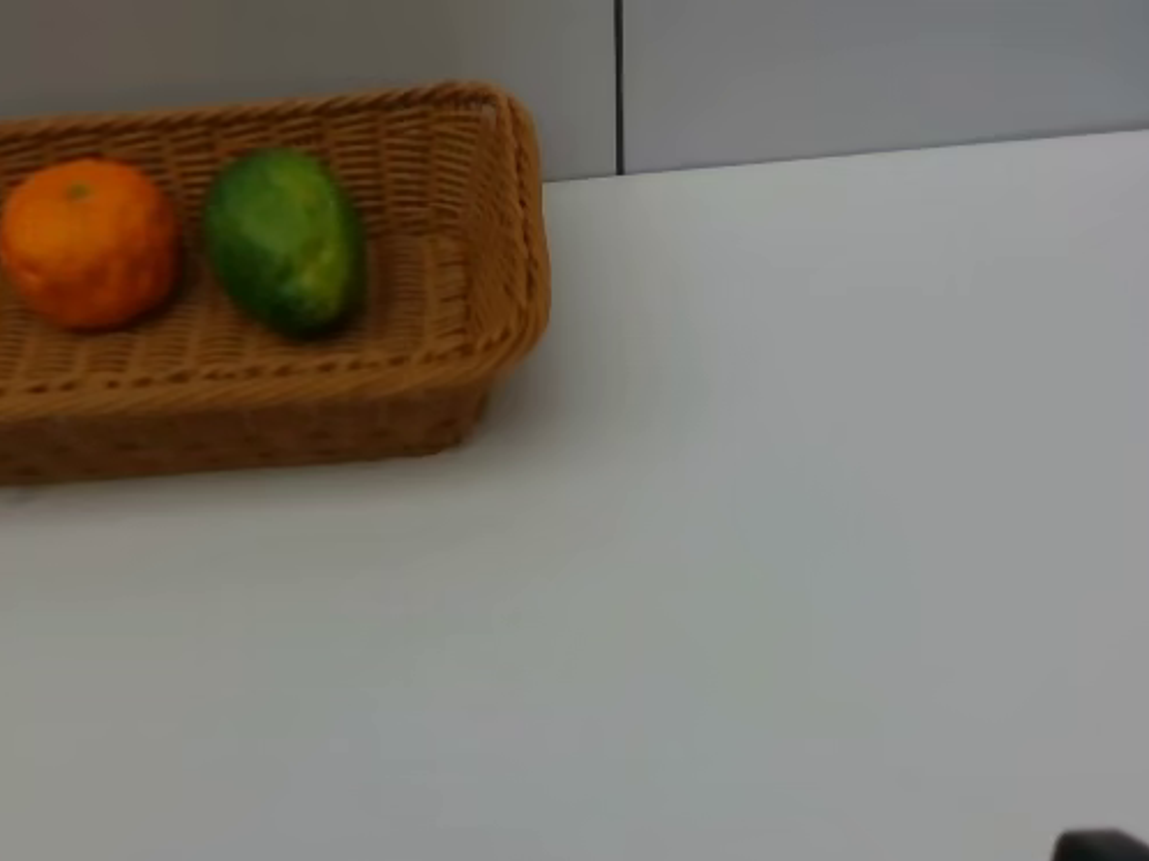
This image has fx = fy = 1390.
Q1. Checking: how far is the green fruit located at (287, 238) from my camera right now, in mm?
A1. roughly 556 millimetres

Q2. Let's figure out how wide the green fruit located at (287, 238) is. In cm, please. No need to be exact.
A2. roughly 6 centimetres

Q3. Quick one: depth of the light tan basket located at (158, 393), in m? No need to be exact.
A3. roughly 0.47 metres

